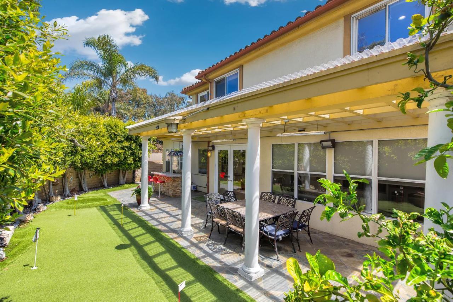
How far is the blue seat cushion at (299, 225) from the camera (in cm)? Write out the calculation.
Edges: (294, 221), (308, 226)
True size ~ 41.9 cm
Size in pixels = sqrt((308 - 294)**2 + (226 - 221)**2) = 15 px
Focal length ~ 210 px
Distance from the camera = focal length * true size / size in pixels = 210 * 41.9 / 15 = 586.6 cm
